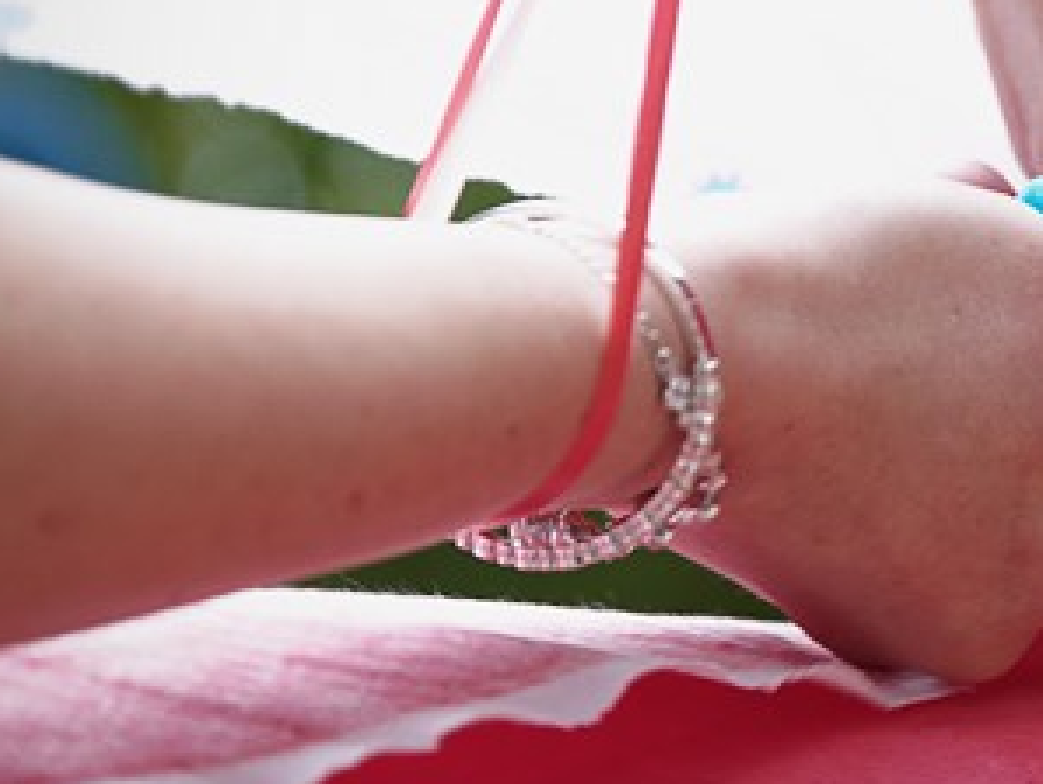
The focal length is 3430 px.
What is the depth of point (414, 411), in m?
0.478
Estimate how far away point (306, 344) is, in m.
0.467
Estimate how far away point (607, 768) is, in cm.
50.9
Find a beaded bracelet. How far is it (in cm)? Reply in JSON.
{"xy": [673, 393], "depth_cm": 51.6}
